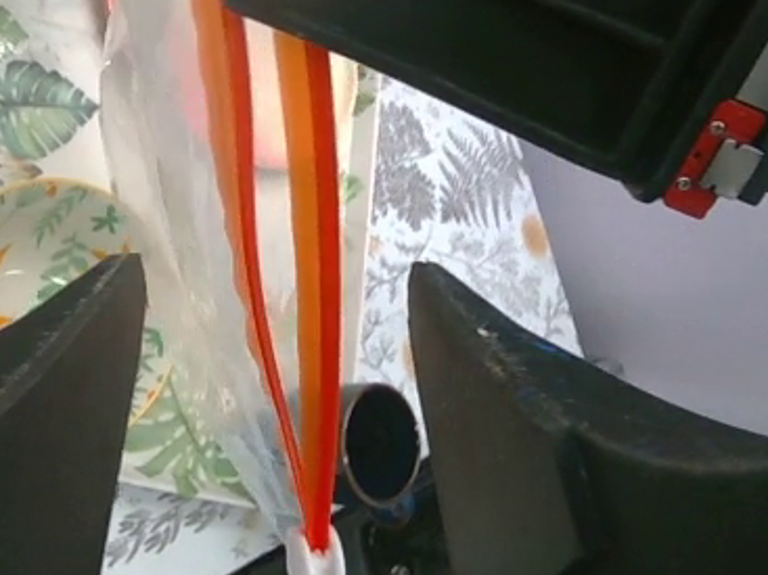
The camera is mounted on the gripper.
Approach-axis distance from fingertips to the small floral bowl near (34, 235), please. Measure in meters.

0.151

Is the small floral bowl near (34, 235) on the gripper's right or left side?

left

